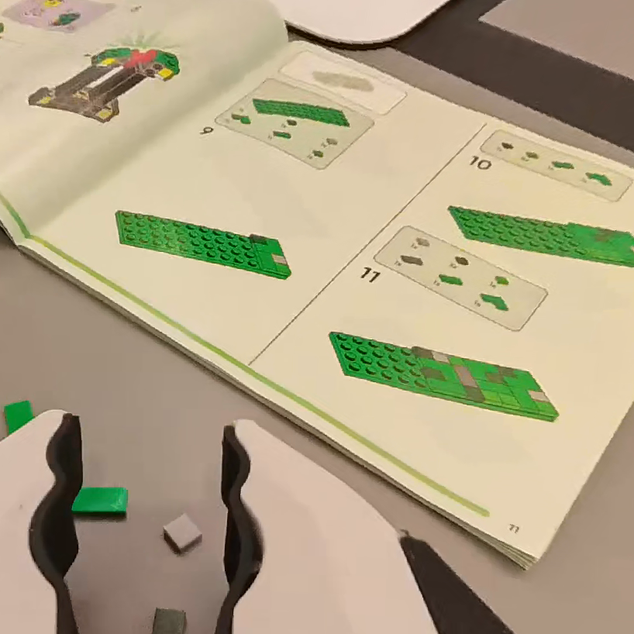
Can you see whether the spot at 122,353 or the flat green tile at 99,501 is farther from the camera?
The spot at 122,353.
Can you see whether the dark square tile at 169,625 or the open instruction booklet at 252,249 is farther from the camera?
The open instruction booklet.
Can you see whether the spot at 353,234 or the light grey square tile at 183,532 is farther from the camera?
The spot at 353,234.
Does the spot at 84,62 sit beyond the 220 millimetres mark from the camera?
Yes.
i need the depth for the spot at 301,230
Approximately 0.25 metres.
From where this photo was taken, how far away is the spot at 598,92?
Approximately 0.34 metres.
